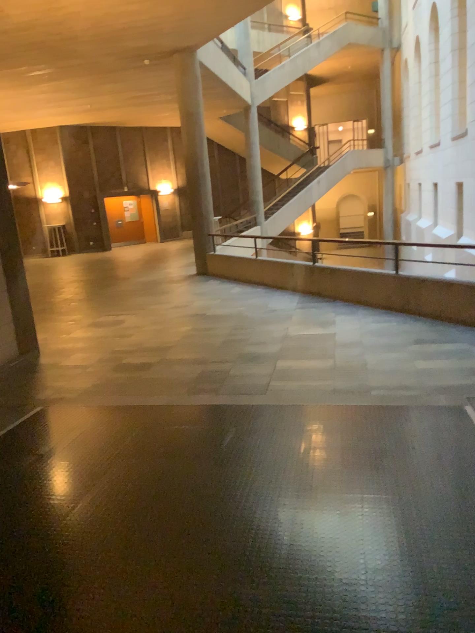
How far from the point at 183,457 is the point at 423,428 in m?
1.69

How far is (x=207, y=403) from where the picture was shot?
4516mm

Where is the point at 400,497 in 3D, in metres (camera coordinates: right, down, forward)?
(0.88, 1.01, 2.79)

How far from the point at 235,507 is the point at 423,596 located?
1.05 m

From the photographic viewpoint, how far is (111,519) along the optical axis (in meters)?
2.75

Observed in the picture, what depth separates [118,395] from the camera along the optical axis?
4.80 meters

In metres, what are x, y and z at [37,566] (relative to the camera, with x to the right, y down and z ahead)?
(-0.93, 1.20, 2.42)

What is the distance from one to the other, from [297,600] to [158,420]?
2254 mm

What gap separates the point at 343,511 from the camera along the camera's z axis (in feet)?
8.77

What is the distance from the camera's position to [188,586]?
221cm

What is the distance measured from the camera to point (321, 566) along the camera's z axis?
226 centimetres

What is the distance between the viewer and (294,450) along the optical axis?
3443mm

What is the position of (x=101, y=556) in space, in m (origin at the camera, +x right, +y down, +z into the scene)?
(-0.64, 1.16, 2.45)

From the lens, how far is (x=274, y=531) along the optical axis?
2.54 m

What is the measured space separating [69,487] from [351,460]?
173 cm

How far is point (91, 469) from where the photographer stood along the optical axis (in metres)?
3.34
